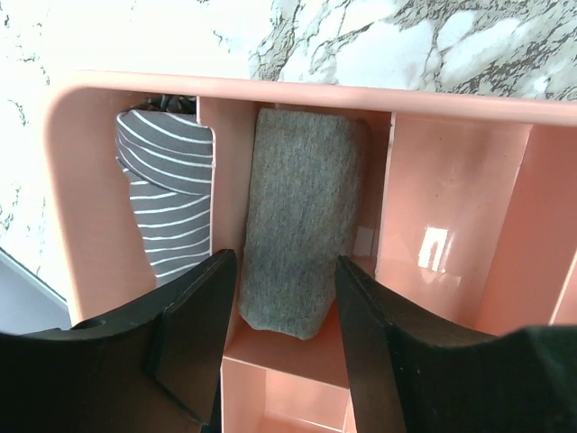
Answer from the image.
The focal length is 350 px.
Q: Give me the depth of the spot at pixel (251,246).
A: approx. 154 mm
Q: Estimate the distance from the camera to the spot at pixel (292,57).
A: approx. 171 mm
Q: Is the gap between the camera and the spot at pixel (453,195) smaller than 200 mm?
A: yes
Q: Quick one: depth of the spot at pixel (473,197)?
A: approx. 169 mm
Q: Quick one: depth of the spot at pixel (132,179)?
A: approx. 147 mm
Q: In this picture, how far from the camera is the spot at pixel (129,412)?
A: approx. 67 mm
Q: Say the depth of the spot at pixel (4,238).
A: approx. 279 mm
